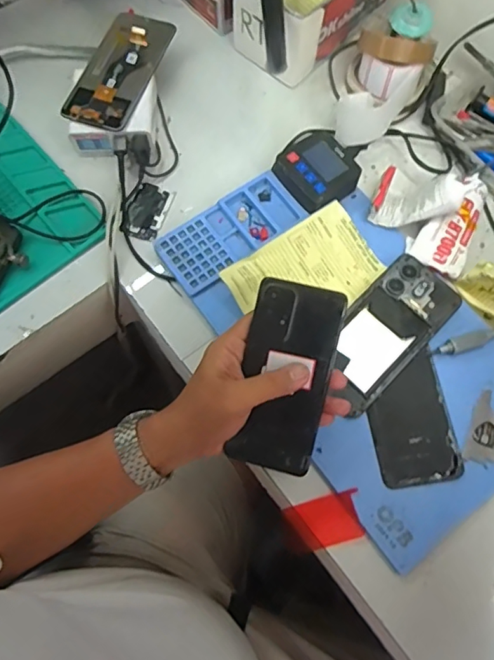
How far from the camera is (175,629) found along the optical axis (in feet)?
1.38

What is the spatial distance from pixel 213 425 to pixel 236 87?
0.41m

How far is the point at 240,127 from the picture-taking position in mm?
576

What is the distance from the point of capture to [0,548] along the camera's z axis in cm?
42.3

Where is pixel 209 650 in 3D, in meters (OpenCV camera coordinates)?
(-0.032, 0.268, 0.420)

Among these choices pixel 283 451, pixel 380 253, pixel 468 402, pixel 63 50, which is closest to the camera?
pixel 283 451

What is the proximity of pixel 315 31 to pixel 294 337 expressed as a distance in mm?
351

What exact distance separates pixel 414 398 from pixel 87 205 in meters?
0.39

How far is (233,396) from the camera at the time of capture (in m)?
0.40

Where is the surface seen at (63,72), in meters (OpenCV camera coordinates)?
(-0.219, -0.307, 0.599)

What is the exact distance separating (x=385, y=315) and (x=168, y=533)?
0.37 meters

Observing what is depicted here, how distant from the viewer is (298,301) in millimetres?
411

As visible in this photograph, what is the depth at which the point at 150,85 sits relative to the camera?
1.786 feet

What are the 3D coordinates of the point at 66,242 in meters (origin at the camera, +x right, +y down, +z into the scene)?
(-0.185, -0.090, 0.517)

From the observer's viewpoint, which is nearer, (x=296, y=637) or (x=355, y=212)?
(x=355, y=212)

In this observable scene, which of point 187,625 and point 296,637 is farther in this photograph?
point 296,637

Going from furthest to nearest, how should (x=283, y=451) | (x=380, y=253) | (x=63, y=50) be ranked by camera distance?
1. (x=63, y=50)
2. (x=380, y=253)
3. (x=283, y=451)

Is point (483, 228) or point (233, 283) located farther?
point (483, 228)

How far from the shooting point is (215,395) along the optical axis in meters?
0.40

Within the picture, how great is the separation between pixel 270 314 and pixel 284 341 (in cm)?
2.5

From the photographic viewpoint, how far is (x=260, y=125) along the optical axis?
57.7cm

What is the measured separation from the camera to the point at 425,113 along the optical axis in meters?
0.57

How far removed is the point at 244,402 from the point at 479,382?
0.24 metres
